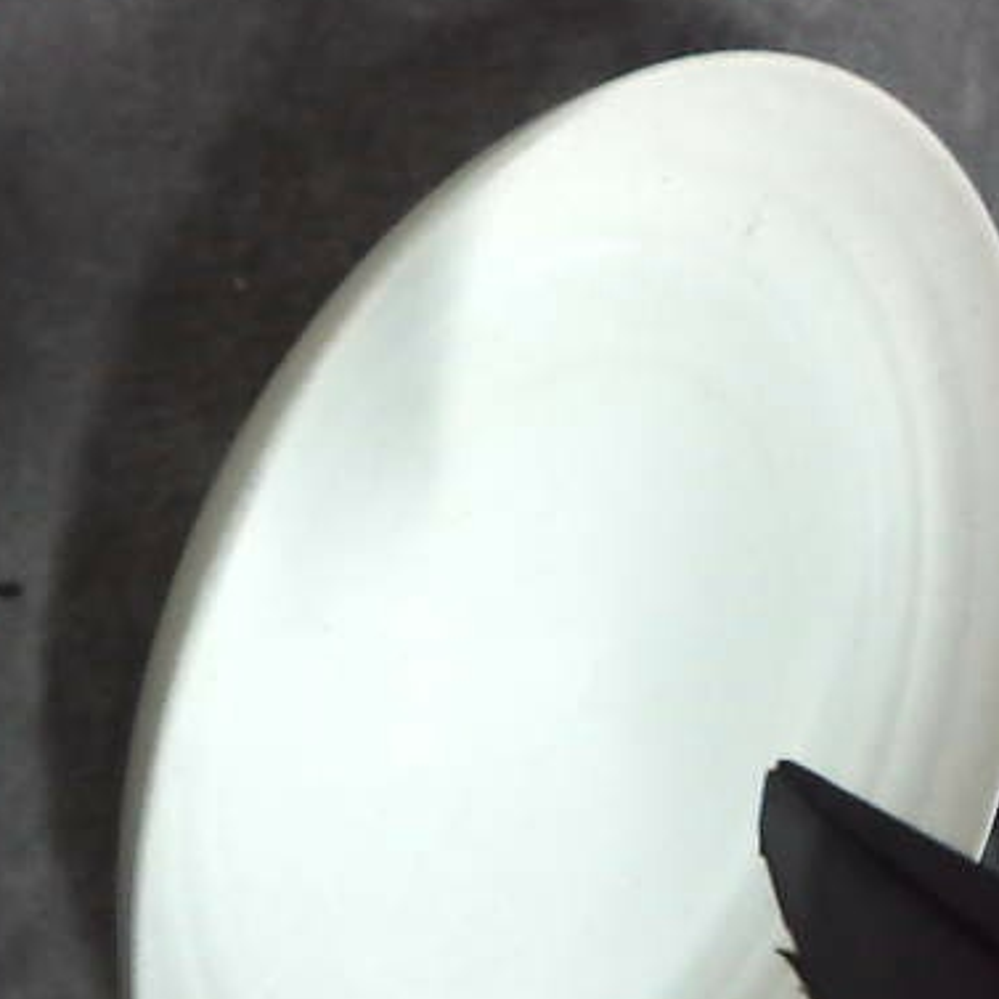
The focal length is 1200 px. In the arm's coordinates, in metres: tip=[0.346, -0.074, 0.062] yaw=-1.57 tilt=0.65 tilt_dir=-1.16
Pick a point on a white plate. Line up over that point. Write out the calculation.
White plate: at (594, 621)
Going straight down, the gripper lands at: (140, 707)
Offset right in the picture: about 0.085 m
Offset up in the picture: about 0.001 m
Picture right, in the arm's axes = (cos(yaw), sin(yaw)) = (cos(-1.57), sin(-1.57)) = (0.001, -1.000)
Picture up, in the arm's axes = (-sin(yaw), cos(yaw)) = (1.000, 0.001)
Move = offset right * picture right + offset up * picture up = 0.085 * (0.001, -1.000) + 0.001 * (1.000, 0.001) = (0.001, -0.085) m
New position = tip + move = (0.346, -0.074) + (0.001, -0.085) = (0.347, -0.159) m
Distance to move = sqrt(0.001^2 + (-0.085)^2) = 0.085 m
Lined up to begin with (within 0.02 m)? 0.085 >= 0.02, so no
